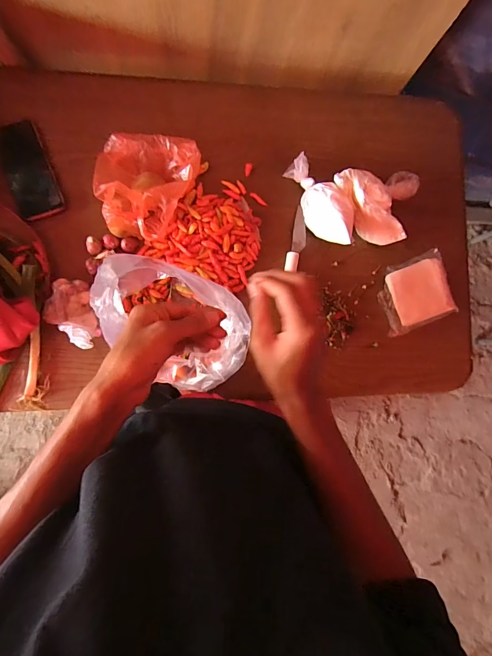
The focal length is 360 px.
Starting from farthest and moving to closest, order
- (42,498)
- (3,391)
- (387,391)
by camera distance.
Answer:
(387,391) > (3,391) > (42,498)

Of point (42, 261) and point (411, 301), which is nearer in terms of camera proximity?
point (42, 261)

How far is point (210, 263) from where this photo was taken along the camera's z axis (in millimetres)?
649

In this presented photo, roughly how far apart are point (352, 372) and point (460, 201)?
42.8 centimetres

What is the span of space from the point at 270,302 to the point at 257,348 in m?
0.047

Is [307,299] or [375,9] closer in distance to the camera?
[307,299]

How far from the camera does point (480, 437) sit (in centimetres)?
153.9

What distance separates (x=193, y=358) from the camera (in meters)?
0.566

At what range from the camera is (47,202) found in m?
0.636

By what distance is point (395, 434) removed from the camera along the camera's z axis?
1486 millimetres

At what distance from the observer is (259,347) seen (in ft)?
1.155

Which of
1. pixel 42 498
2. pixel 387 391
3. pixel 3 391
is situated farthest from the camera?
pixel 387 391

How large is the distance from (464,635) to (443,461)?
65.0 cm

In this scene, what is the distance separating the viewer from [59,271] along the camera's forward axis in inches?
25.01

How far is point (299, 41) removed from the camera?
69.3 cm

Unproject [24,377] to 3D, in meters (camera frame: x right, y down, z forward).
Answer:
(-0.378, 0.084, 0.621)

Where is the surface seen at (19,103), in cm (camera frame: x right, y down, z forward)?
(-42.3, -41.9, 67.9)

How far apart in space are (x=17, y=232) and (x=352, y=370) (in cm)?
64.7

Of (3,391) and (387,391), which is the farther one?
(387,391)

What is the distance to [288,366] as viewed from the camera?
0.343m

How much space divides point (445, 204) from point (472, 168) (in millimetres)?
705

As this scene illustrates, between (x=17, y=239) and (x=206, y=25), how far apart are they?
509 millimetres

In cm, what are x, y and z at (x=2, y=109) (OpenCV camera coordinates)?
(-44.4, -39.9, 66.3)
